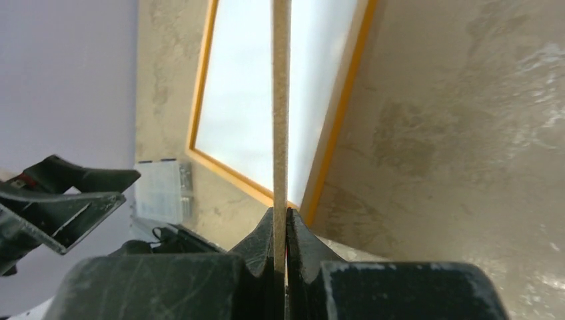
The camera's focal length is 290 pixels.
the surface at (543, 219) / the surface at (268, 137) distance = 13.9 in
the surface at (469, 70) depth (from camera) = 11.4 in
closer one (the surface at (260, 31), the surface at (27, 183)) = The surface at (27, 183)
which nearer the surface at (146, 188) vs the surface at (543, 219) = The surface at (543, 219)
